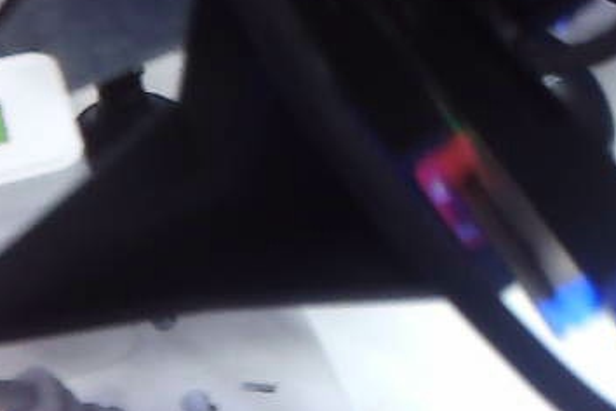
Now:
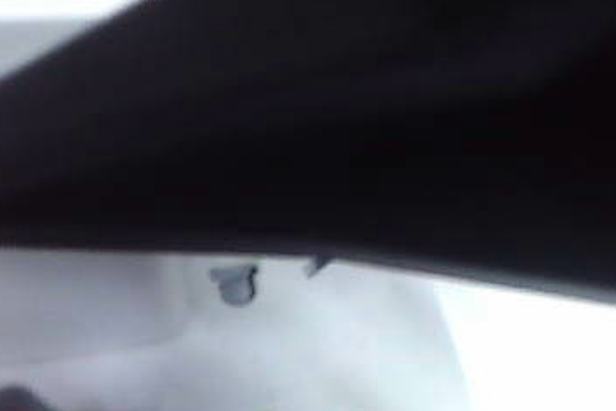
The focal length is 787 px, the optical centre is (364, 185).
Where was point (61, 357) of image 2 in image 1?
[60, 373]
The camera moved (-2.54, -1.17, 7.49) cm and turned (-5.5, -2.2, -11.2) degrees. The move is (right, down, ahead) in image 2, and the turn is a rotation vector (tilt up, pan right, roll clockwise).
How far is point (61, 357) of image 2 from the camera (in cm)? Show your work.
In image 1: (60, 373)
Lens distortion: small
Corrected for the turn = (60, 373) rotated by (5.5, 2.2, 11.2) degrees = (76, 236)
Parallax in y = 236 - 357 = -121 px
Pixels from centre = 236 - 185 = 51 px
Depth = (focal length * move down - pixels from centre * move ahead) / parallax = (787 * (-1.17) - 51 * 7.49) / (-121) = (-920.79 - 381.99) / (-121) = -1302.78 / (-121) = 10.8 cm
